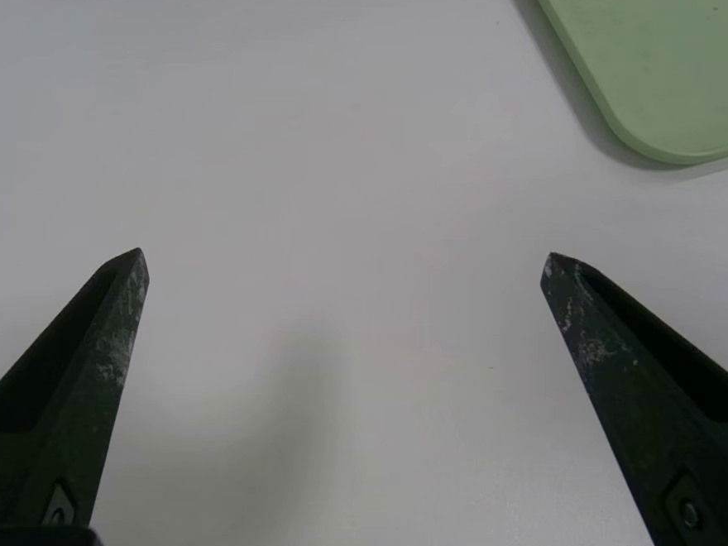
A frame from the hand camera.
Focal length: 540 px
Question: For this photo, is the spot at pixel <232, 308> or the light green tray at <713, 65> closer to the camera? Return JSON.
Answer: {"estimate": "spot at pixel <232, 308>"}

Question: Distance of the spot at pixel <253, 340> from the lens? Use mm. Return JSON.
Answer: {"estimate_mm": 240}

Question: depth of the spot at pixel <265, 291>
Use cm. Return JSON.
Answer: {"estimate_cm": 24.9}

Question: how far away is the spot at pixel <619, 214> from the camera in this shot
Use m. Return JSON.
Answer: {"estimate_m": 0.262}

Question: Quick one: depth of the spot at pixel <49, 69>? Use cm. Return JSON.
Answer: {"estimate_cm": 30.0}

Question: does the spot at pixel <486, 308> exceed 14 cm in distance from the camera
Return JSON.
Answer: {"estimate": true}

